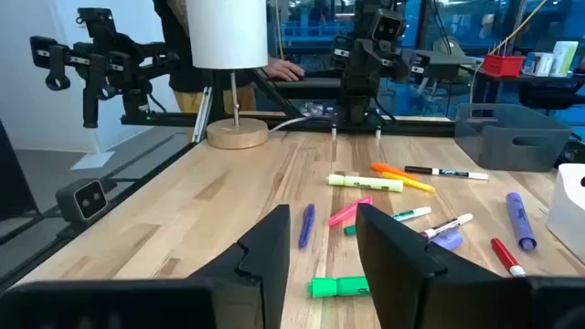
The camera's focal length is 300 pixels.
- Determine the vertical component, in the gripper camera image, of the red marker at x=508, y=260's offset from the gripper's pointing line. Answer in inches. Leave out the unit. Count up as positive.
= -6.0
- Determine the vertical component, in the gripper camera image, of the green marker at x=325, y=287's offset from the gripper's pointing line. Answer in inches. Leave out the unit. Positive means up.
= -5.9
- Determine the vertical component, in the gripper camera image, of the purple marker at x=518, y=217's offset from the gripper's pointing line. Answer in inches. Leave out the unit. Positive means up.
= -5.6
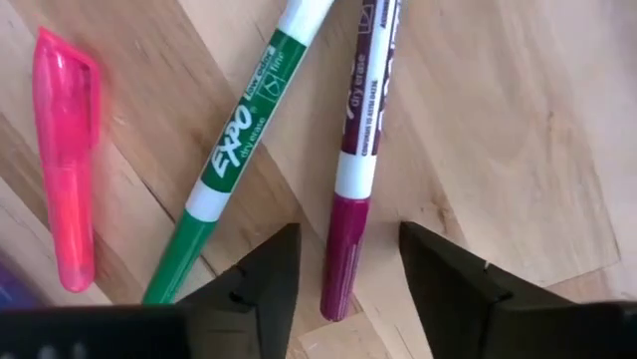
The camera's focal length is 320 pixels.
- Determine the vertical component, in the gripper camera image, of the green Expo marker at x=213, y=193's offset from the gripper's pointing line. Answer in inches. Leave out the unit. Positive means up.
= 0.8
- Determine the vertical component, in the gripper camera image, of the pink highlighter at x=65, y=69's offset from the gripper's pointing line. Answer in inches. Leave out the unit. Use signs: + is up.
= 2.1
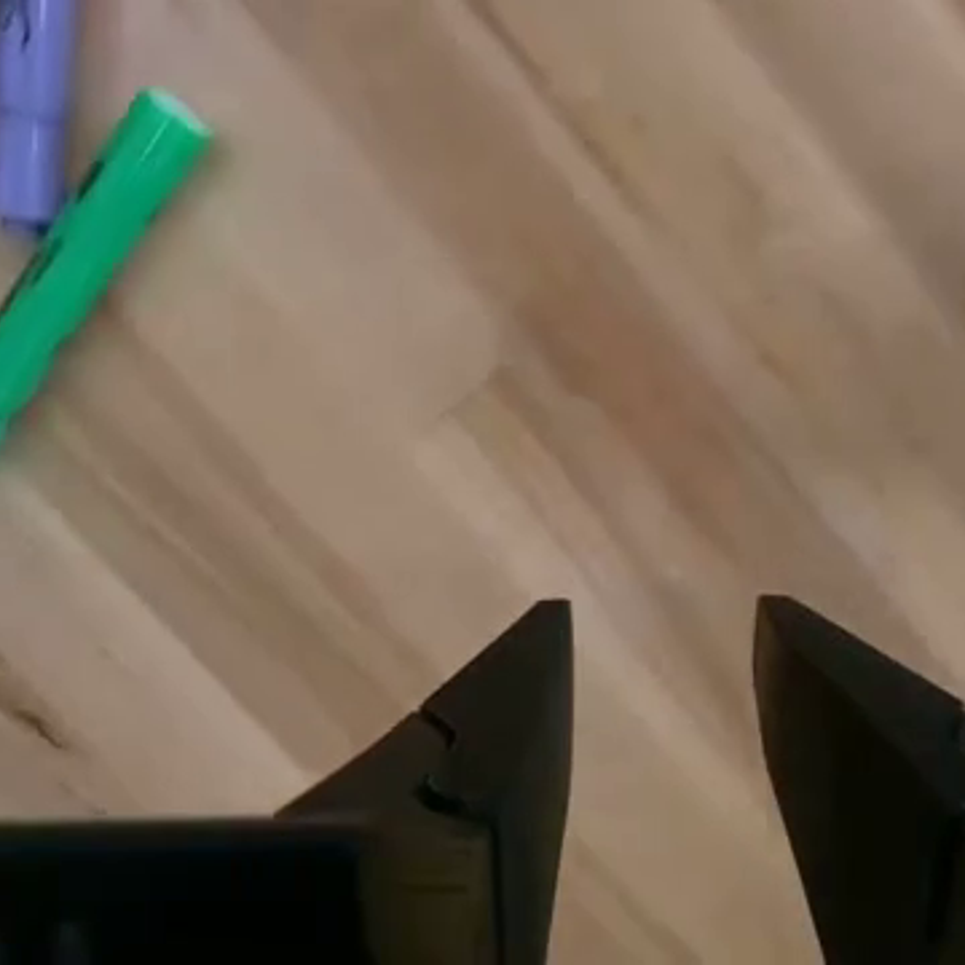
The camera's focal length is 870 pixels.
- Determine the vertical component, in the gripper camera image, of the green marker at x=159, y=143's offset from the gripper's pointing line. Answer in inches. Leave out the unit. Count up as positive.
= 2.3
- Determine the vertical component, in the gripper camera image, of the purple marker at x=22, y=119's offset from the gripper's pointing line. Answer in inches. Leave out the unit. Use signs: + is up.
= 2.6
